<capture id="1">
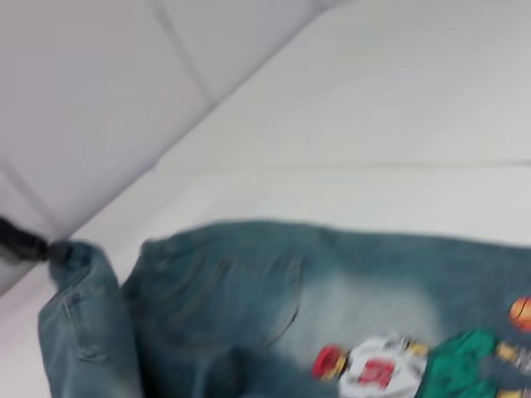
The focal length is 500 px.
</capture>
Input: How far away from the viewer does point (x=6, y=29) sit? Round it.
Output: Roughly 77 cm.
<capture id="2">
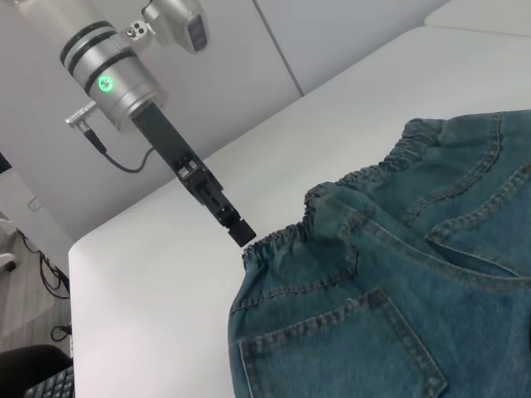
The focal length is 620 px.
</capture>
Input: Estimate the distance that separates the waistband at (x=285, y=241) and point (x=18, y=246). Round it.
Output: Somewhere around 292 cm.
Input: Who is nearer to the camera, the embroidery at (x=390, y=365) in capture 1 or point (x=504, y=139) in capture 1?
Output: The embroidery at (x=390, y=365) in capture 1 is closest.
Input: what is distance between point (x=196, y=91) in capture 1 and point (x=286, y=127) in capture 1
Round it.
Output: It's about 29 cm.
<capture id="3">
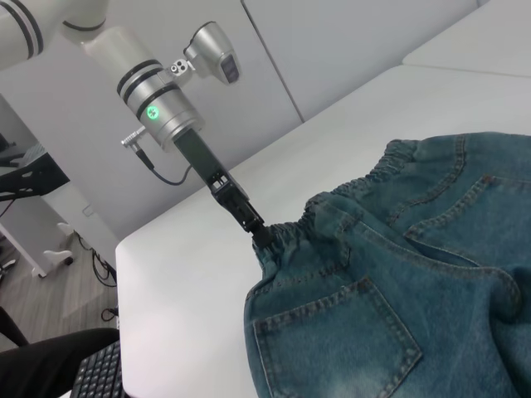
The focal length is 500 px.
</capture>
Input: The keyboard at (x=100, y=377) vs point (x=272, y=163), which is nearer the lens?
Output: The closer one is the keyboard at (x=100, y=377).
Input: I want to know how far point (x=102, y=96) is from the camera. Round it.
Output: Looks like 78 cm.
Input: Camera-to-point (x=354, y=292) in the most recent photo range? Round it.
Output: The camera is 45 cm from point (x=354, y=292) in the most recent photo.
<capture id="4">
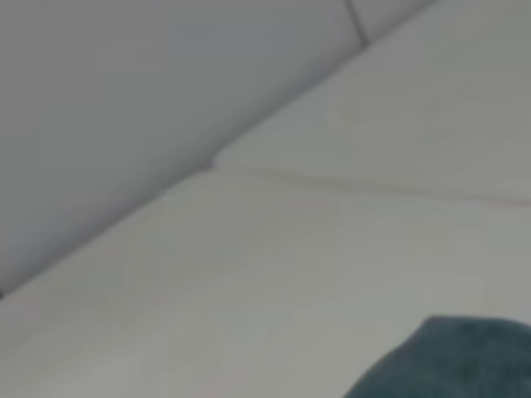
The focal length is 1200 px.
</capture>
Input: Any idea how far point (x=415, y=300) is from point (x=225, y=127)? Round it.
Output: Close to 39 cm.
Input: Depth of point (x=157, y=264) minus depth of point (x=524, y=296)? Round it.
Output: Roughly 25 cm farther from the camera.
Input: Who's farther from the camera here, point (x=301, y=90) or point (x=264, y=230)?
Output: Point (x=301, y=90) is farther.
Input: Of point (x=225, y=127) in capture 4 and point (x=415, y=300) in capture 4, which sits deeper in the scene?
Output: My answer is point (x=225, y=127) in capture 4.
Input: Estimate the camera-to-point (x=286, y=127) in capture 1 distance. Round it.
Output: The depth is 78 cm.
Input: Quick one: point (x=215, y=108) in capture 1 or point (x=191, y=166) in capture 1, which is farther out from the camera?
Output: Point (x=215, y=108) in capture 1 is the farther one.
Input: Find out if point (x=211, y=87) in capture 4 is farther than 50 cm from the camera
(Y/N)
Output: Y
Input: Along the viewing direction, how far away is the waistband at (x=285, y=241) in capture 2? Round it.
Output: 56 cm or so.
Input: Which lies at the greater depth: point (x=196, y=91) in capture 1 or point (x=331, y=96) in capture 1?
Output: Point (x=196, y=91) in capture 1 sits farther back.
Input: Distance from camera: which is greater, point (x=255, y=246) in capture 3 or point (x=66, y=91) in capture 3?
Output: Point (x=66, y=91) in capture 3 is farther.
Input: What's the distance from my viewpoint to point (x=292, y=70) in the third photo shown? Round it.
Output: About 86 cm.
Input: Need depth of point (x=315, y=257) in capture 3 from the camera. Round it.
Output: Estimated at 52 cm.
